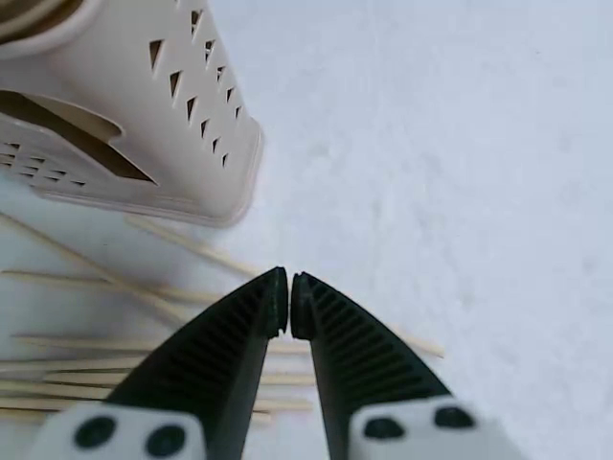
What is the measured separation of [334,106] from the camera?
28.7 centimetres

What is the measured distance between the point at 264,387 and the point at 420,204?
0.14 m

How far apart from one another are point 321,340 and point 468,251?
6.60 inches

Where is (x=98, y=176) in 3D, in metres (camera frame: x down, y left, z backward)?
(-0.027, 0.108, -0.215)

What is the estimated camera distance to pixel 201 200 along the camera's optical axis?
22.6cm

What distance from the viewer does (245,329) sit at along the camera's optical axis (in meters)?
0.11

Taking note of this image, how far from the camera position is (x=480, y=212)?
0.26 metres

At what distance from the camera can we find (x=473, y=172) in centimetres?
26.4

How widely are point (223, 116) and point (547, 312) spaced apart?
19.8cm

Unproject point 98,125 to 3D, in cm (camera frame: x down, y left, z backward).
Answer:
(-3.7, 7.7, -15.4)

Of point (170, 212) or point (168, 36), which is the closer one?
point (168, 36)

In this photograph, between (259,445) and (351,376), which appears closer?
(351,376)

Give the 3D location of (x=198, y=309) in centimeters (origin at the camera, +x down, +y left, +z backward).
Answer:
(4.6, 6.8, -25.2)

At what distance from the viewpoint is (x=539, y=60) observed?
0.930 ft

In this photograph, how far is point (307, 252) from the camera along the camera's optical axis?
258mm

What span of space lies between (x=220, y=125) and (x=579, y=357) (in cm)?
21.8

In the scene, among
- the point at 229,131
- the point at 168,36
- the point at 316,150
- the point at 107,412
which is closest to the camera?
the point at 107,412

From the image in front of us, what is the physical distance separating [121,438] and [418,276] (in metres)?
0.20

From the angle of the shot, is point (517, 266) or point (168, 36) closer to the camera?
point (168, 36)

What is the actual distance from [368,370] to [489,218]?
188 millimetres

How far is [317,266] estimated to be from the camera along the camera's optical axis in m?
0.25

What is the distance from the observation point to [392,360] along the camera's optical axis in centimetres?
9.7

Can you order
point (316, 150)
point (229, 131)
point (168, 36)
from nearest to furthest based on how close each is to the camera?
point (168, 36) → point (229, 131) → point (316, 150)
